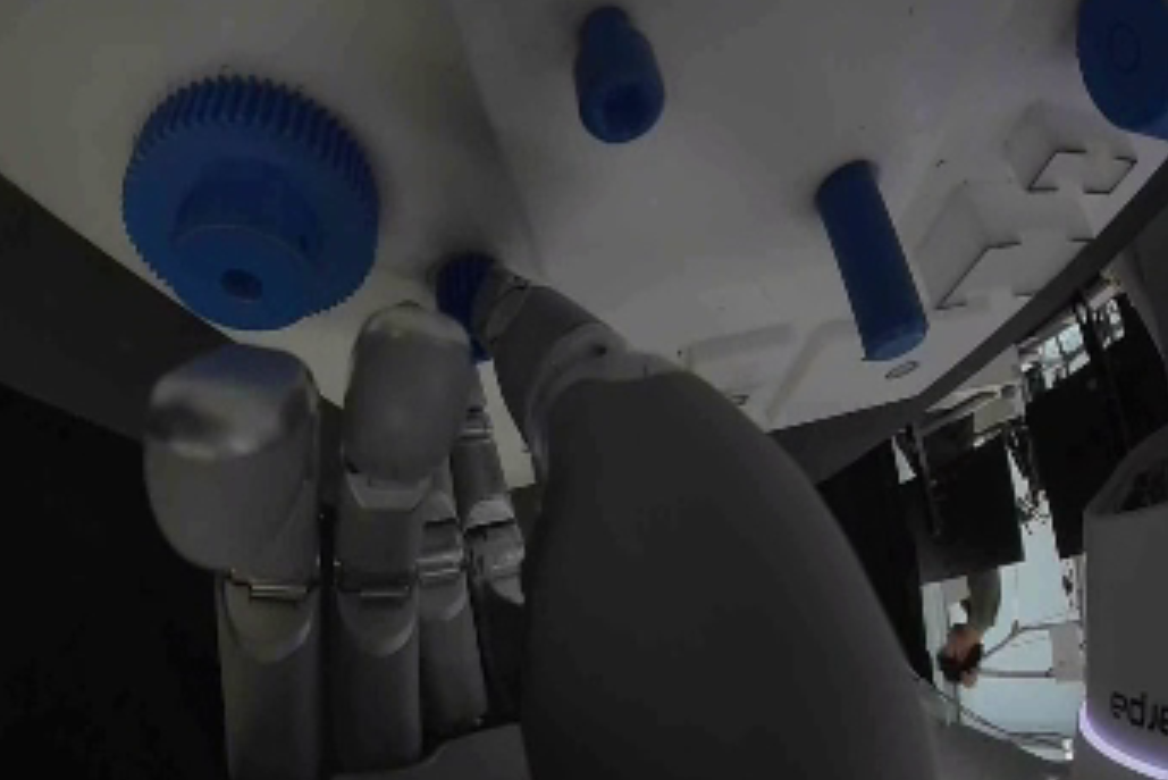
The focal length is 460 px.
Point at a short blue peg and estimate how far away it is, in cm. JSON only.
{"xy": [618, 73], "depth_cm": 5.5}
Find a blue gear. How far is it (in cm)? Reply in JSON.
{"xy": [250, 206], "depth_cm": 7.2}
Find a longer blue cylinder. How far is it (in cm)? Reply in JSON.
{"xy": [870, 253], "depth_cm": 8.5}
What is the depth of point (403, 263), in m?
0.121
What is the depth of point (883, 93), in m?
0.070
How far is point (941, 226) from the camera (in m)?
0.125
